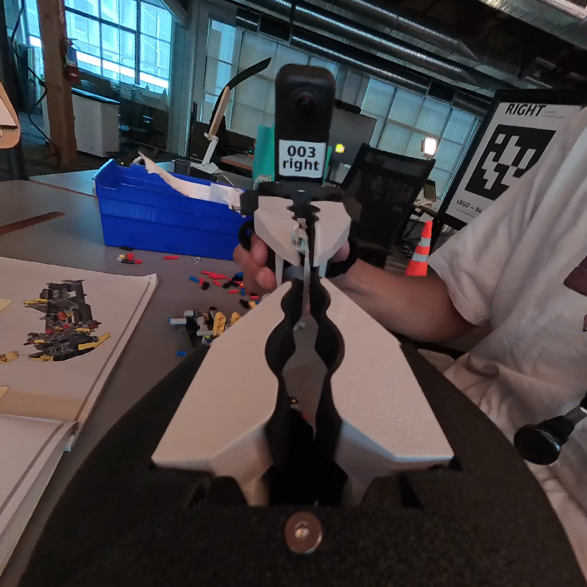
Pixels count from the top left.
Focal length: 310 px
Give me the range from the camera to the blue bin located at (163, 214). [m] Around 0.513 metres.
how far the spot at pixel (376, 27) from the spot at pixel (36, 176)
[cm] Just about 591.8 centimetres.
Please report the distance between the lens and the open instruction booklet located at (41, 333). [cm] Estimated at 29.9 centimetres.
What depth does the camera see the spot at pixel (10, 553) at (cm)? Depth: 15.2 centimetres.
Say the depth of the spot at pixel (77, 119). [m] Looks like 4.481 metres.
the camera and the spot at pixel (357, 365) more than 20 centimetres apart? nope
